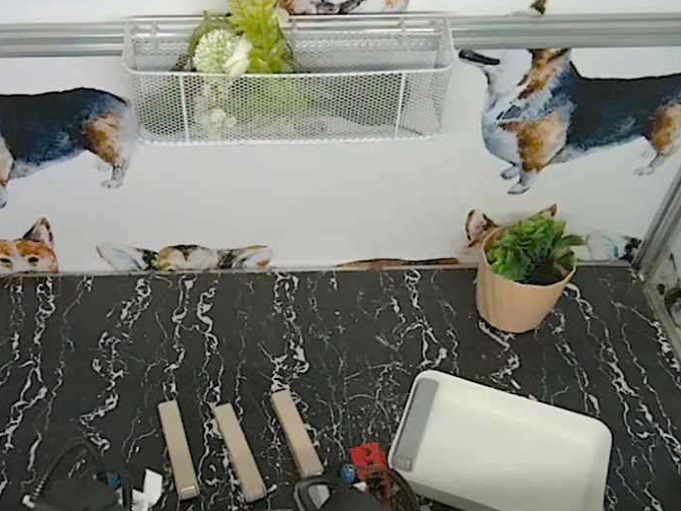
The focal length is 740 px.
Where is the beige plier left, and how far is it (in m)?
(183, 458), 0.986 m
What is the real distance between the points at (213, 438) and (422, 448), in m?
0.29
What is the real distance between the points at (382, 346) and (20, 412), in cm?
55.1
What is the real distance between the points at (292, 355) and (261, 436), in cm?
15.0
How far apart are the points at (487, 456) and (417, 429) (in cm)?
10.8
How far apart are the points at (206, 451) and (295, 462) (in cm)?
12.6
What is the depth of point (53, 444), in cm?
103.5
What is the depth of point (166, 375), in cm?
110.5
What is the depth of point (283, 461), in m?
1.01
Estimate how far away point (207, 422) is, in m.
1.05
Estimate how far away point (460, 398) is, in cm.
104.4
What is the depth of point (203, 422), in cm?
105.2
